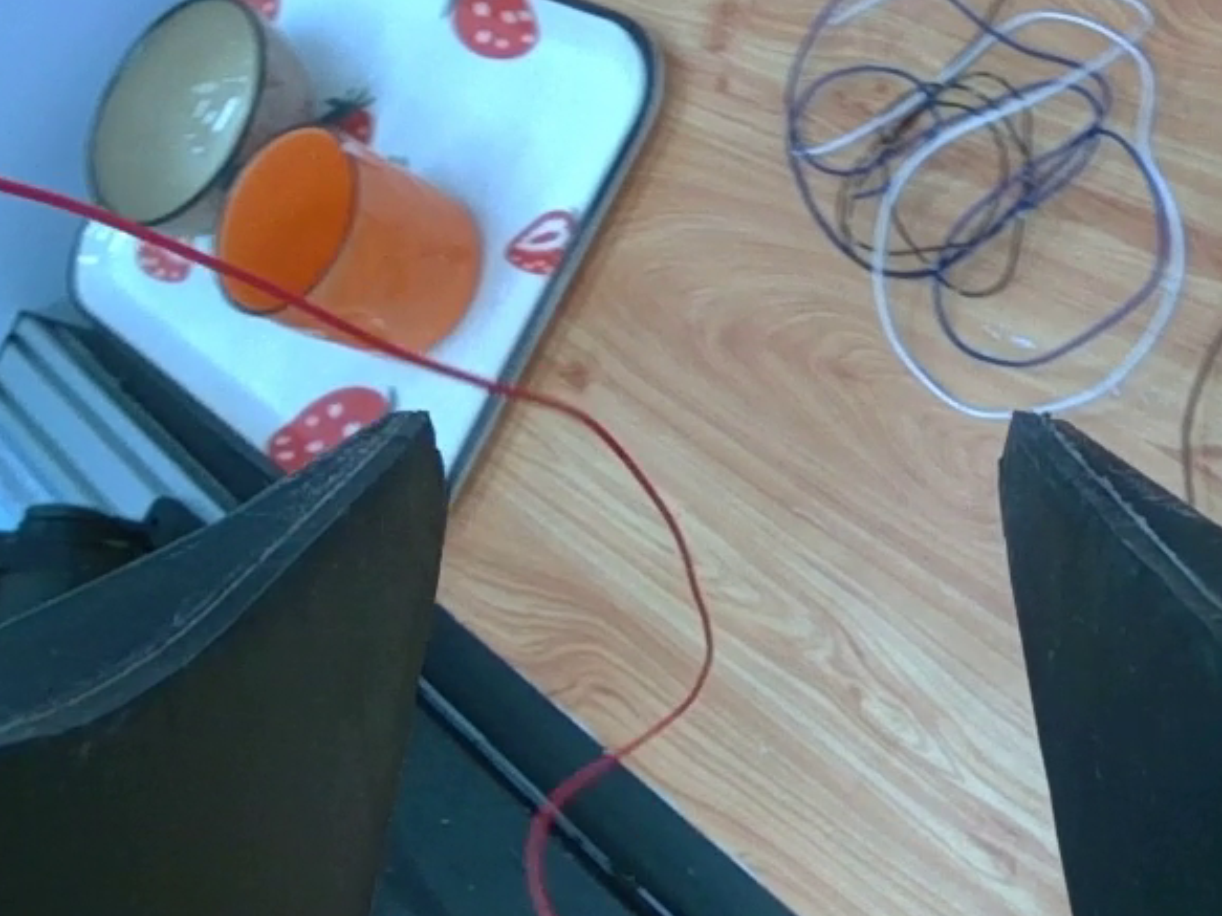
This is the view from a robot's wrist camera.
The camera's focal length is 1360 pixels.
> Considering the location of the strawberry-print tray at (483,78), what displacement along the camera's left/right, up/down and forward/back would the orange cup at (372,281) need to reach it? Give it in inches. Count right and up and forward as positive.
(1.2, 3.9, 3.6)
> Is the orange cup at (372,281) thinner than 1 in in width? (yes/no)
No.
